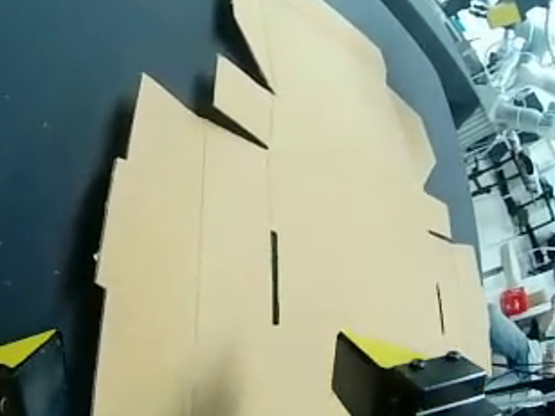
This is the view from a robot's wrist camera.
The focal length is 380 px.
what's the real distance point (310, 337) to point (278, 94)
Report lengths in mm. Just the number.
145
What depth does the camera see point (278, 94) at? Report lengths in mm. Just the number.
231
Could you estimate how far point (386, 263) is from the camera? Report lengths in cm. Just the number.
25.1
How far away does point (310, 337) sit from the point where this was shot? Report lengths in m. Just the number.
0.175
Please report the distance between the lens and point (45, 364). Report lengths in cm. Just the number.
8.1
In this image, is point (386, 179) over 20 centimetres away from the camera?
yep
